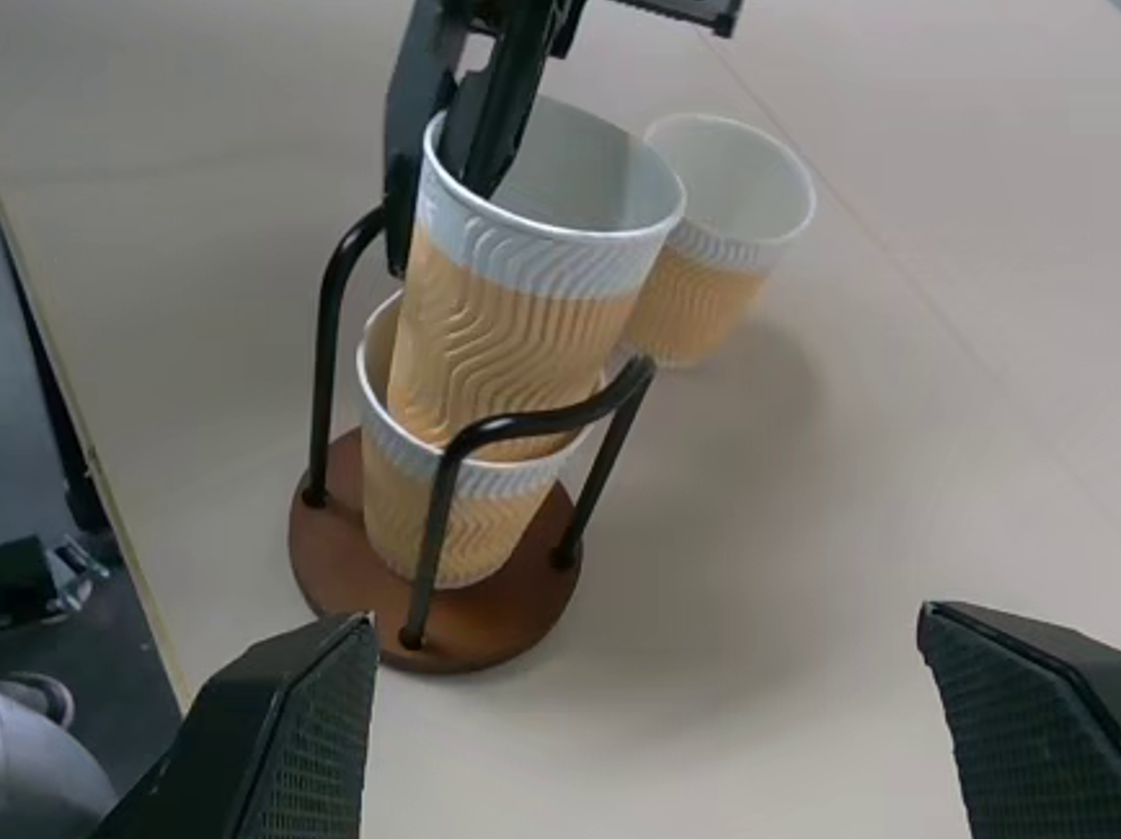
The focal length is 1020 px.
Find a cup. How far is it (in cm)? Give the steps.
Pixel: (750, 197)
Edges: (710, 352), (736, 121)
Apparent size = √((736 − 710)² + (352 − 121)²) = 232 px
True size ≈ 9.3 cm
Depth = focal length × true size / apparent size = 1020 × 9.3 / 232 = 40.9 cm
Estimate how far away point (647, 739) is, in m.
0.34
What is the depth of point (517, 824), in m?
0.32
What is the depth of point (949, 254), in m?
0.53
